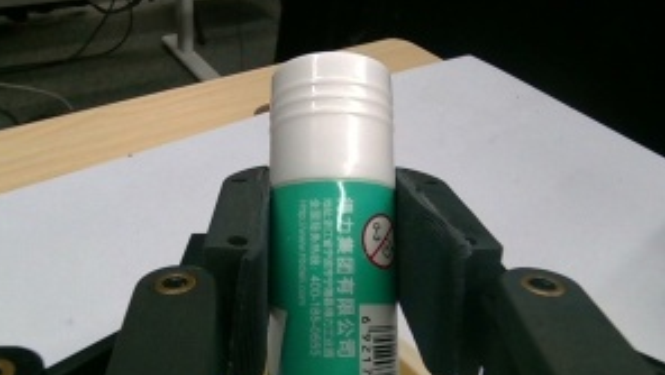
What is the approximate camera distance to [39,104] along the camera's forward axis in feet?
4.503

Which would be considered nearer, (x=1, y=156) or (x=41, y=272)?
(x=41, y=272)

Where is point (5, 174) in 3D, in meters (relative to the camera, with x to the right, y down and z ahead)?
(-0.218, -0.009, 0.308)

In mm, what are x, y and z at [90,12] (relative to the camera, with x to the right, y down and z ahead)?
(-946, -687, 1852)

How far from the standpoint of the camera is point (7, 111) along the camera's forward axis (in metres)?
1.320

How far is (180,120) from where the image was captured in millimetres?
386

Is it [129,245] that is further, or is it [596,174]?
[596,174]

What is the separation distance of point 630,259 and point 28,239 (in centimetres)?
36.4

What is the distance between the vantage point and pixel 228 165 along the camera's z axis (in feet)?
1.050

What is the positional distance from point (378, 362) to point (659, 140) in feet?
2.346

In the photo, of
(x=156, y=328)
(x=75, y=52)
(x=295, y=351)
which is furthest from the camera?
(x=75, y=52)

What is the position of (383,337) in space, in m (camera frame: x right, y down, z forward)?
(0.010, 0.029, 0.094)

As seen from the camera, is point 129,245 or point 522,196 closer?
point 129,245

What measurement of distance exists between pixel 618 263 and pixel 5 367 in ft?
1.128

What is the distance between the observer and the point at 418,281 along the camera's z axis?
93 millimetres

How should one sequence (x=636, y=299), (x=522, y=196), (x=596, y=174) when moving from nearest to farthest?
(x=636, y=299)
(x=522, y=196)
(x=596, y=174)

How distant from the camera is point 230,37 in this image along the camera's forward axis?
1.850 m

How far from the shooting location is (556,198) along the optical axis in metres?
0.363

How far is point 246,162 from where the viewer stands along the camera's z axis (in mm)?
325

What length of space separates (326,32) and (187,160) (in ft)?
3.353

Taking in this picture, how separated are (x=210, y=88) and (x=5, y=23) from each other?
1.718 m

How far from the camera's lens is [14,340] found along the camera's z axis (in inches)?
8.11
